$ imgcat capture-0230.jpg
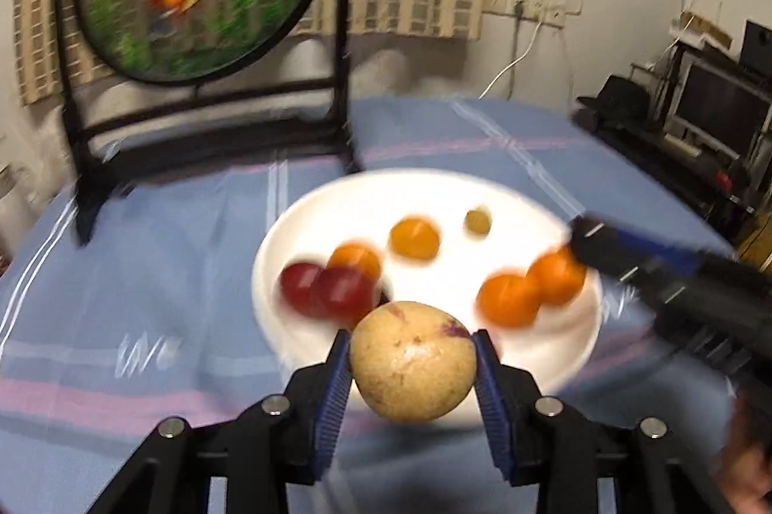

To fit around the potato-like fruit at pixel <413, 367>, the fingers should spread 1.5 in.
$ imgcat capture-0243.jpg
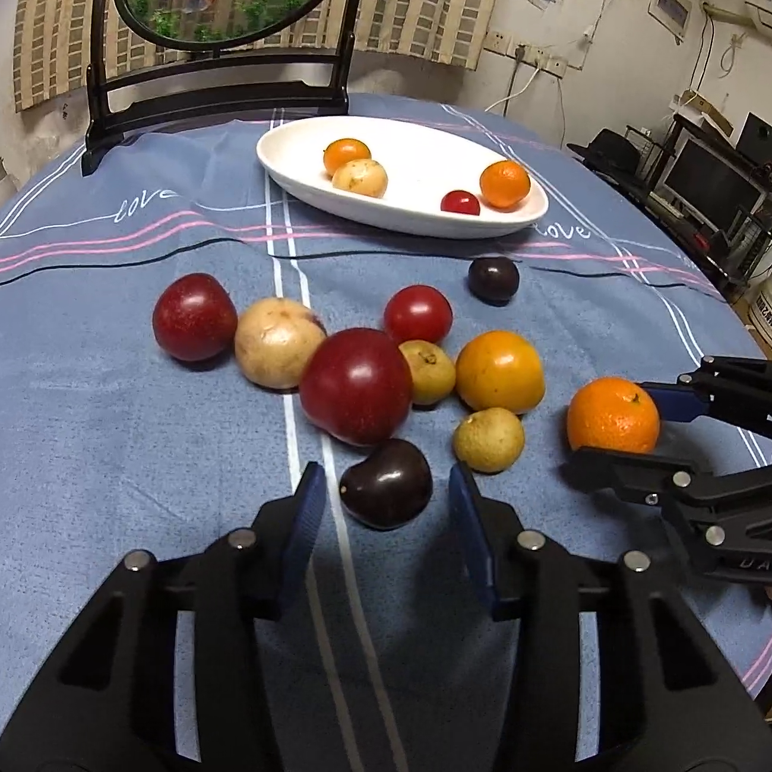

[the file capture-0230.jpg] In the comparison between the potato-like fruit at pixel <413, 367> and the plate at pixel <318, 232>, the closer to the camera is the potato-like fruit.
